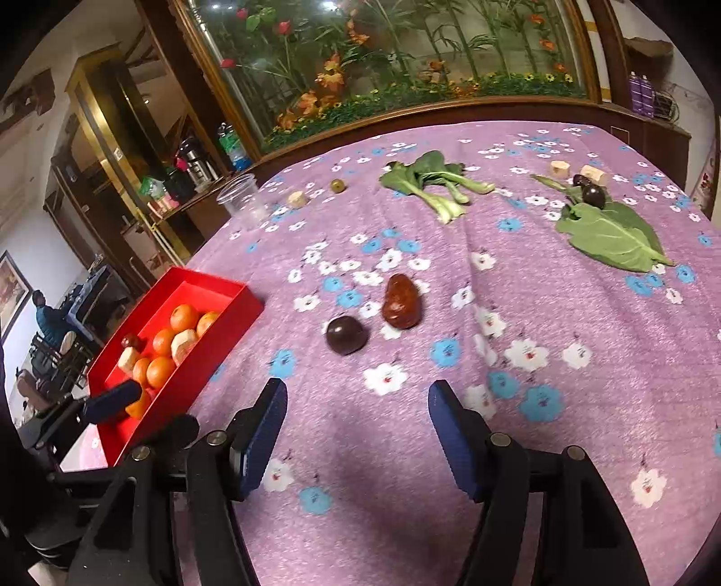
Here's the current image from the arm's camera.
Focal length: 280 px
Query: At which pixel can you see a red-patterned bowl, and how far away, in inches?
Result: Red-patterned bowl not found.
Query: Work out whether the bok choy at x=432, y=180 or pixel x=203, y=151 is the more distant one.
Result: Pixel x=203, y=151.
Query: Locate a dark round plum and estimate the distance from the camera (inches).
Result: x=345, y=335, 7.1 in
